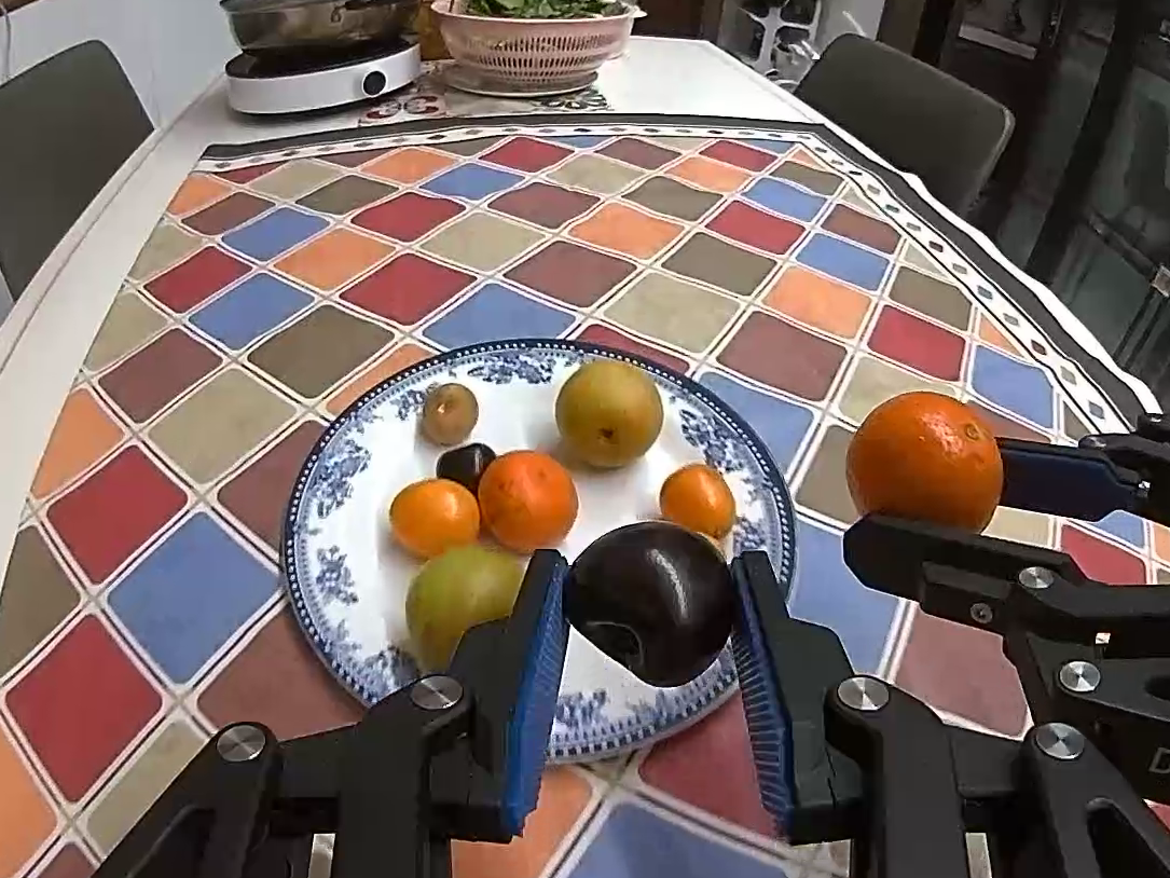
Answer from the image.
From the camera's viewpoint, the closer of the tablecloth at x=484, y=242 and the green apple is the green apple.
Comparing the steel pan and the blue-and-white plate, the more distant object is the steel pan.
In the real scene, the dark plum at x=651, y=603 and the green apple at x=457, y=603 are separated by 117 mm, point to point.
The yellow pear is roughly 48 mm across.
